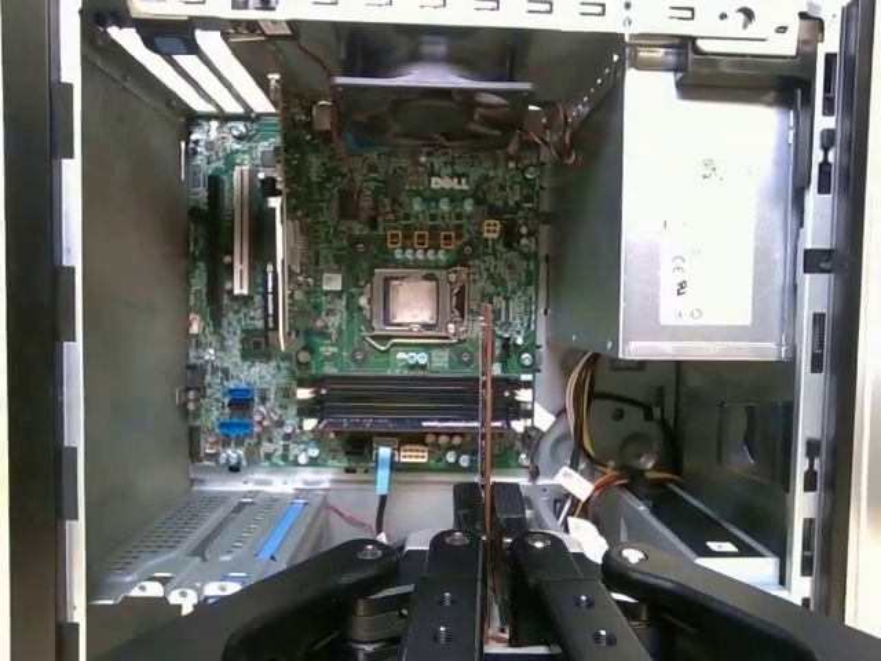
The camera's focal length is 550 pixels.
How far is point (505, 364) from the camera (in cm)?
38.8
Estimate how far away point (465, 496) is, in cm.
15.7
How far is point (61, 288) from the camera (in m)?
0.228
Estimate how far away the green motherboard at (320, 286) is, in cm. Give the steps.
Actual span ≈ 24.3 cm
Opposite edges: (190, 282), (536, 295)
Span in pixels = √((536 - 190)² + (295 - 282)²) = 346 px
Distance = focal length · actual span / span in pixels = 550 · 24.3 / 346 = 38.6 cm
